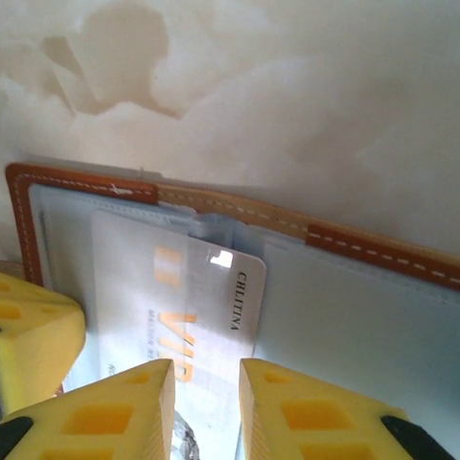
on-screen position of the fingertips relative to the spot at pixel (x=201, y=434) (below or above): above
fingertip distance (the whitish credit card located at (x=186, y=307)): 0.9 in
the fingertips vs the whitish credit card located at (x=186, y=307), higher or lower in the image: lower
